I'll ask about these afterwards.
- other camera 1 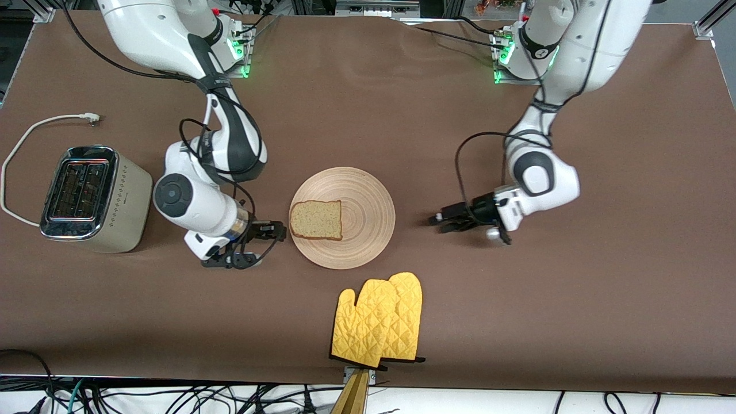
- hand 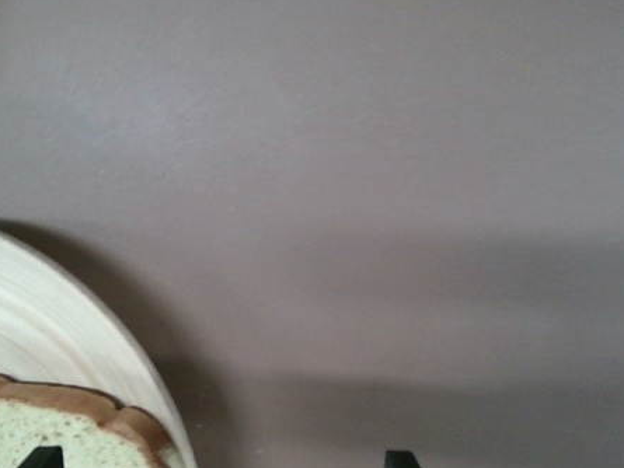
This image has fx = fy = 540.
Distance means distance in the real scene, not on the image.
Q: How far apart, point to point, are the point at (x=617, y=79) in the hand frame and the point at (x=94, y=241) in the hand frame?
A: Roughly 25.3 centimeters
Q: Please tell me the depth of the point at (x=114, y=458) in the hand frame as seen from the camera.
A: Roughly 22.3 centimeters
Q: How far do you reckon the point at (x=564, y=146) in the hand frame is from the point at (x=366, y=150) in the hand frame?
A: Roughly 8.6 centimeters
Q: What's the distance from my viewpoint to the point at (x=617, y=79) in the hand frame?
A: Roughly 24.8 centimeters
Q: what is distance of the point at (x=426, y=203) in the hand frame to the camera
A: Roughly 25.7 centimeters
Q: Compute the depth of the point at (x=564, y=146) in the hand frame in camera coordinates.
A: Roughly 25.1 centimeters
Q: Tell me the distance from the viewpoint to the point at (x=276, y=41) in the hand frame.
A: Roughly 25.5 centimeters
